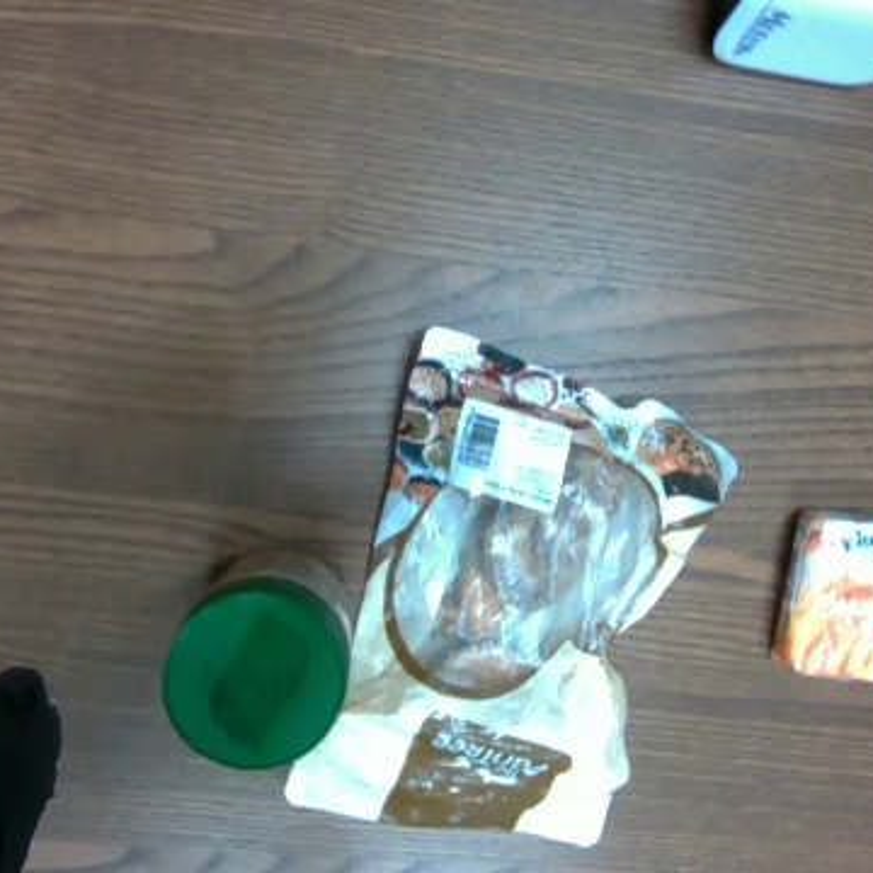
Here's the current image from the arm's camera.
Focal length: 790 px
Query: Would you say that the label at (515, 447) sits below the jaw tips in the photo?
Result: No.
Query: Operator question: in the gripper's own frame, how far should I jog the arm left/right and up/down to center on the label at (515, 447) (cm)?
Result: Go 3.0 cm right and 8.1 cm down.
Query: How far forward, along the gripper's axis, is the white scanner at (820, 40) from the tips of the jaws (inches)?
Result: 12.4 in from the fingertips.
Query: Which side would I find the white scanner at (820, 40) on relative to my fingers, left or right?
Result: From what I can see, right.
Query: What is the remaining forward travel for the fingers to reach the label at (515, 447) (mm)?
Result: About 232 mm along the axis.
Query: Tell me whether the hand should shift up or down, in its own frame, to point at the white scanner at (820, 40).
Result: The gripper should go up.
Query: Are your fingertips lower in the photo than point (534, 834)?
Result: No.
